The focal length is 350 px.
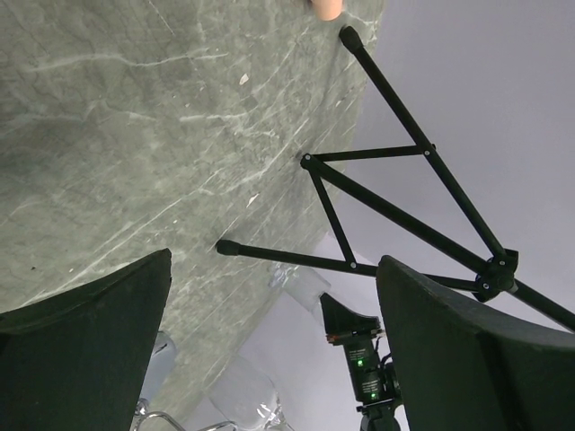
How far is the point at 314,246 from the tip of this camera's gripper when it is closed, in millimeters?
882

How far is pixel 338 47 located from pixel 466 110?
23.6 cm

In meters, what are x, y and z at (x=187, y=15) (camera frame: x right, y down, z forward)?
(-0.057, -0.117, 0.201)

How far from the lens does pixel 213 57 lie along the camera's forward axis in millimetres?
237

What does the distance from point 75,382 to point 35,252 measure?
0.156 metres

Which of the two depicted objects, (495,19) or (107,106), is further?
(495,19)

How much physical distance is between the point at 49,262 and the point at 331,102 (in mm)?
381

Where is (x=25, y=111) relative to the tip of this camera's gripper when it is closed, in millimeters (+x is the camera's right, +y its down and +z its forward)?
(-111, -65, 7)

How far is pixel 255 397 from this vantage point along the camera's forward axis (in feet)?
1.507

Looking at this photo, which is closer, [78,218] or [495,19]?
[78,218]

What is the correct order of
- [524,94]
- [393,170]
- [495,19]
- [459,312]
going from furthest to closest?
[393,170] → [524,94] → [495,19] → [459,312]

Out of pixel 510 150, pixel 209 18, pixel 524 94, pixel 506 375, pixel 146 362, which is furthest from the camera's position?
pixel 510 150

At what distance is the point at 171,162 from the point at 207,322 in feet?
1.196

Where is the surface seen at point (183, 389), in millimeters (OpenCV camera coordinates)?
(-193, 322, 655)

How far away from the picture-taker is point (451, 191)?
1.273ft

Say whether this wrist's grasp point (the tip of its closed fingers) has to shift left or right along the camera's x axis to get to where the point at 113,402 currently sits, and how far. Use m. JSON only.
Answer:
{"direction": "left", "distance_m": 0.044}

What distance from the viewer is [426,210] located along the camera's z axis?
0.733 meters

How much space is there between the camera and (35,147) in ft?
0.553

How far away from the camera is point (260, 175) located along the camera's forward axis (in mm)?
412

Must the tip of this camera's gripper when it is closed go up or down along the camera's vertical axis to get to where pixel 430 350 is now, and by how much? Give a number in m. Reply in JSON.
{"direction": "down", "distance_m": 0.017}

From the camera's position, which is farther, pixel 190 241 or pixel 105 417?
pixel 190 241

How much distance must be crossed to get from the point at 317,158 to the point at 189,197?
0.710 ft

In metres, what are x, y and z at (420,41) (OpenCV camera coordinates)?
(0.181, -0.236, 0.468)

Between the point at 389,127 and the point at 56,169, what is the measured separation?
0.543 meters

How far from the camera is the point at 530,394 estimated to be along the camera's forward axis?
2.25 inches

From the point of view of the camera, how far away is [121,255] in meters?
0.274

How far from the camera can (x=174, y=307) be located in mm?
415
